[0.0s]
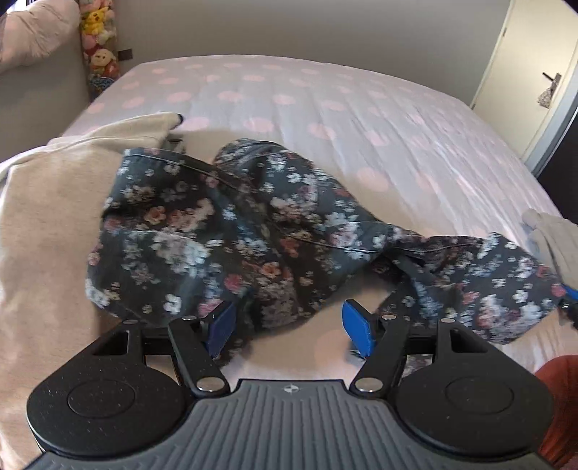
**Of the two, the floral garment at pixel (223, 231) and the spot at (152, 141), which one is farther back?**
The spot at (152, 141) sits farther back.

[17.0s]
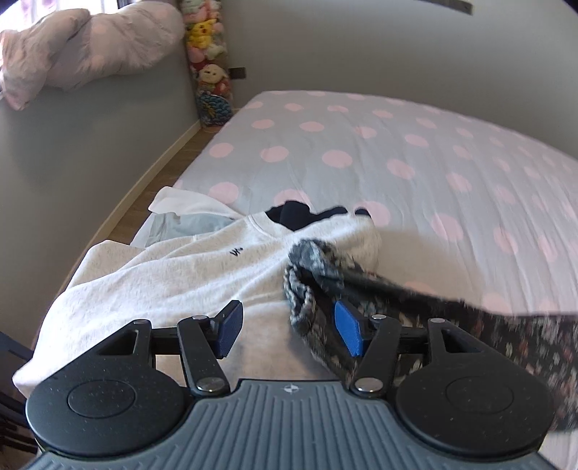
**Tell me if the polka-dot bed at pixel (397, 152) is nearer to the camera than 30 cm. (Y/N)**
N

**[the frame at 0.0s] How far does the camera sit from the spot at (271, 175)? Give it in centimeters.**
Maybe 35.5 cm.

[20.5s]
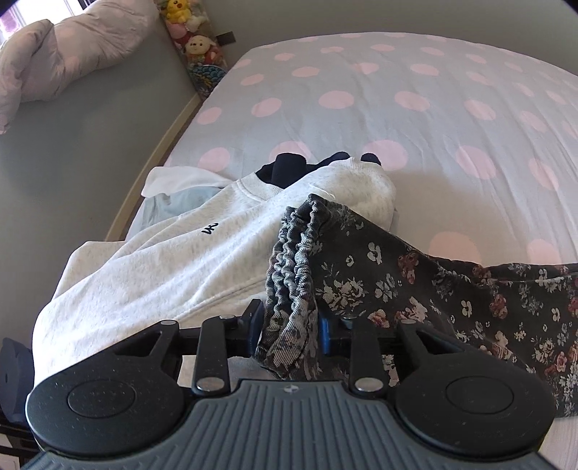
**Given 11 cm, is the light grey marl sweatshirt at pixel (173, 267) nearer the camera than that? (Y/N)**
N

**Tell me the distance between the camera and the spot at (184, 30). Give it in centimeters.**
Depth: 114.9 cm.

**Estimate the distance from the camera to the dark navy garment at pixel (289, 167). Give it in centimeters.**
31.1 cm, roughly.

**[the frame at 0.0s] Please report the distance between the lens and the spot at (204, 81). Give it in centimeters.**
It's roughly 69.1 cm from the lens.

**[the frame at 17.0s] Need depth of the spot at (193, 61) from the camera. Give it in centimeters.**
Approximately 136.5 cm.

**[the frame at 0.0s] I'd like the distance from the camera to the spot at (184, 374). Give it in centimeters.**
Estimated at 6.5 cm.

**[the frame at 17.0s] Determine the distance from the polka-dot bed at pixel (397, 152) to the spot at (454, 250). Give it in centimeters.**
roughly 29.8 cm

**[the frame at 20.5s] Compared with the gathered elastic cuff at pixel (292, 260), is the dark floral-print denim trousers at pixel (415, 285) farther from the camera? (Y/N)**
Y

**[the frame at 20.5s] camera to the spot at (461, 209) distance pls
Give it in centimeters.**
28.7 cm or so.

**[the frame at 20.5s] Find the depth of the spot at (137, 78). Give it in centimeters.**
Maybe 107.3 cm.

